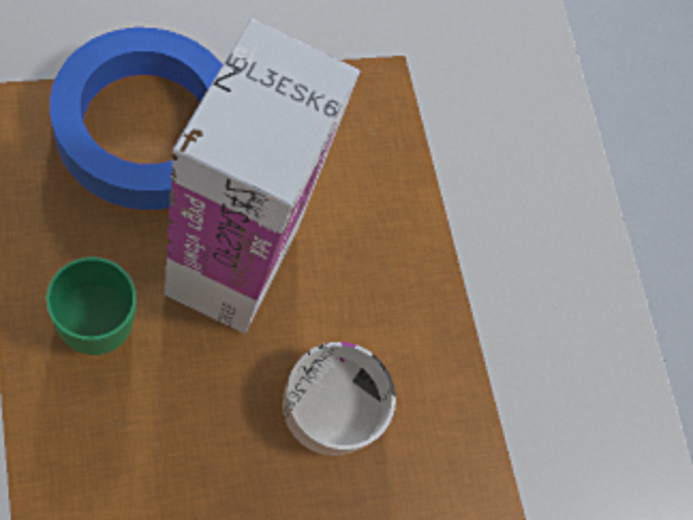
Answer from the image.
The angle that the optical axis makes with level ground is 64 degrees.
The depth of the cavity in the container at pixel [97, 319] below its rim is 3.1 centimetres.
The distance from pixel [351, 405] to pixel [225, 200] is 16.8 centimetres.
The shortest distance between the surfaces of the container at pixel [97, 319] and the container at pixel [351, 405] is 8.9 centimetres.
